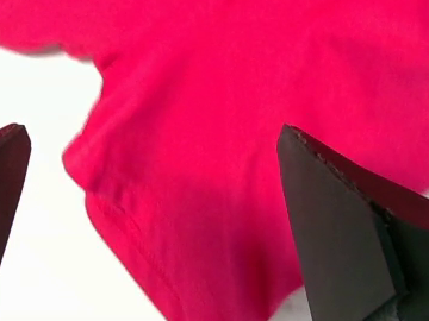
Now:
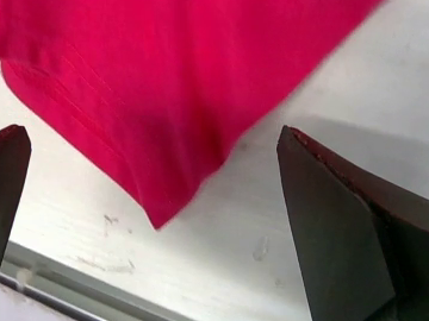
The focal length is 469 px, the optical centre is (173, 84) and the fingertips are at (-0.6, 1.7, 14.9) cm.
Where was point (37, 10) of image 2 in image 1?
[129, 158]
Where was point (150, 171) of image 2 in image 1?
[202, 316]
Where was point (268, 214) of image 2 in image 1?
out of view
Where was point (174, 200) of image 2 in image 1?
out of view
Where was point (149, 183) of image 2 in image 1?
out of view
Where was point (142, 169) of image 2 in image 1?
[194, 313]
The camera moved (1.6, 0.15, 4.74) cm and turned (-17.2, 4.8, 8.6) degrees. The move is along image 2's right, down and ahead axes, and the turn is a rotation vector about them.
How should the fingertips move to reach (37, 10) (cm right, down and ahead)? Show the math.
Same point in image 1: (129, 158)
Lens distortion: small
Corrected for the turn = (129, 158) rotated by (17.2, -4.8, -8.6) degrees = (90, 25)
Shift in x = 90 - 37 = 53 px
Pixels from centre = 90 - 173 = -83 px
Depth = (focal length · move right - pixels from centre · move ahead) / shift = (469 · 1.6 - (-83) · 4.74) / 53 = (750.4 - (-393.42)) / 53 = 1143.82 / 53 = 21.6 cm
Right of the camera = (x - centre x) · depth / focal length = (37 - 173) · 21.6 / 469 = -6.3 cm
Down from the camera = (y - centre y) · depth / focal length = (10 - 84) · 21.6 / 469 = -3.4 cm
Offset = (right, down, depth) - fingertips = (-6.3, -3.4, 21.6) - (-0.6, 1.7, 14.9) = (-5.7, -5.1, 6.7) cm
Between the fingers? no
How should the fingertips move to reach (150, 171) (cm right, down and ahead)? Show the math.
Same point in image 1: (202, 316)
Lens distortion: small
Corrected for the turn = (202, 316) rotated by (17.2, -4.8, -8.6) degrees = (183, 156)
Shift in x = 183 - 150 = 33 px
Pixels from centre = 183 - 173 = 10 px
Depth = (focal length · move right - pixels from centre · move ahead) / shift = (469 · 1.6 - 10 · 4.74) / 33 = (750.4 - 47.4) / 33 = 703 / 33 = 21.3 cm
Right of the camera = (x - centre x) · depth / focal length = (150 - 173) · 21.3 / 469 = -1.0 cm
Down from the camera = (y - centre y) · depth / focal length = (171 - 84) · 21.3 / 469 = 4.0 cm
Offset = (right, down, depth) - fingertips = (-1.0, 4.0, 21.3) - (-0.6, 1.7, 14.9) = (-0.4, 2.3, 6.4) cm
Between the fingers? no
